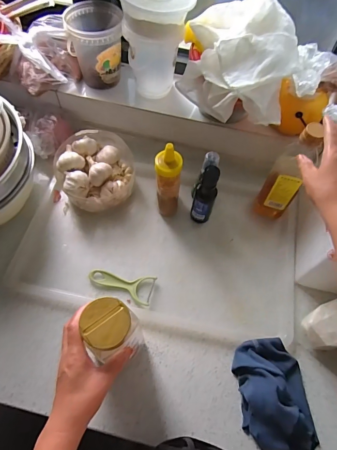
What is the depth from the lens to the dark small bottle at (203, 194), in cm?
63.4
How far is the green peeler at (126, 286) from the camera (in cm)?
60.9
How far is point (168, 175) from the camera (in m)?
0.604
